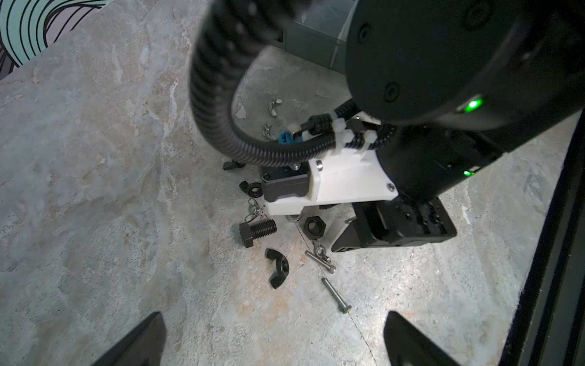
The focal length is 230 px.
more distant of pixel (483, 335) / pixel (364, 167): Pixel (483, 335).
more distant of pixel (489, 21) / pixel (541, 193): Pixel (541, 193).
more distant of pixel (429, 25) / pixel (343, 167): Pixel (343, 167).
distance from camera to pixel (263, 293): 24.7 centimetres.
